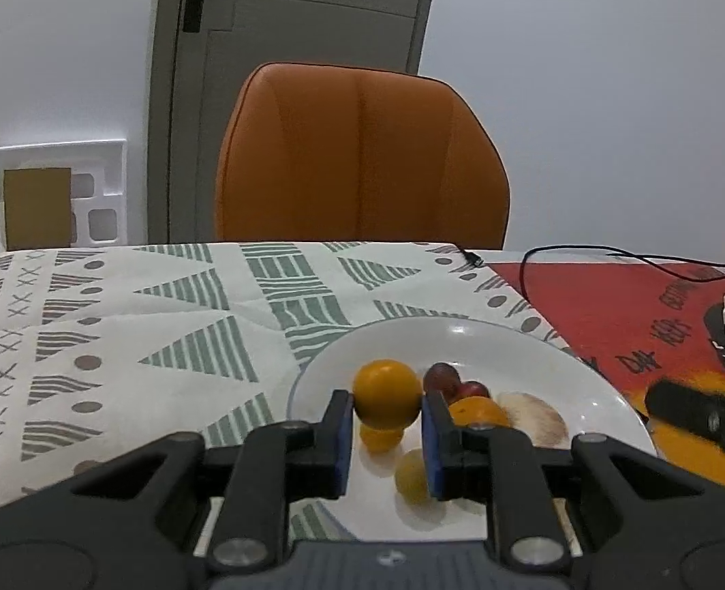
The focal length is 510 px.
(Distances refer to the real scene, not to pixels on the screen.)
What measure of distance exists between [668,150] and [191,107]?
129.0 cm

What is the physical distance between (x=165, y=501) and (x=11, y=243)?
1.654m

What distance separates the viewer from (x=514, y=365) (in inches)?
12.53

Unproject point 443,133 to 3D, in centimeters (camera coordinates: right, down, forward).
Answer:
(12.5, -25.2, 75.9)

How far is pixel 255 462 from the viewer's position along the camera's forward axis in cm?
8.7

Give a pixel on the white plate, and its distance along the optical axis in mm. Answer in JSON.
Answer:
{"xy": [590, 383], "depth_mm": 294}

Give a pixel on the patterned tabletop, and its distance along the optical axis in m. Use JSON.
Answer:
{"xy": [53, 346], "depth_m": 0.291}

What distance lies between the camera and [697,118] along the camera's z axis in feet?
2.254

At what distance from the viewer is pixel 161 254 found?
0.422m

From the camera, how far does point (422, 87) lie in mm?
758

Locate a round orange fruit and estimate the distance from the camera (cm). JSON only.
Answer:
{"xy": [387, 393], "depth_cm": 13.9}

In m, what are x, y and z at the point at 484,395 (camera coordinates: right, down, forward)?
(0.071, 0.059, 0.289)

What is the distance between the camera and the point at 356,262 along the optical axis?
0.463m

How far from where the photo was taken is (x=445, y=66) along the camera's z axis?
143.2 centimetres

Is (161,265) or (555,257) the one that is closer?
(161,265)

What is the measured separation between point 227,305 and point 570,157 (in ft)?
2.921

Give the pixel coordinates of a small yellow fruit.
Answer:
(412, 475)

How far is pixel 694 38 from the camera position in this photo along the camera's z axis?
2.150 feet

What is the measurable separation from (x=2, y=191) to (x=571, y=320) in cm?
156.7

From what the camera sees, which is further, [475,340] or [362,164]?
[362,164]

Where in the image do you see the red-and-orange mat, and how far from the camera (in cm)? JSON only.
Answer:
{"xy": [598, 304], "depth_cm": 48.2}

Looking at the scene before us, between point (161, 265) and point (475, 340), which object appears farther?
point (161, 265)
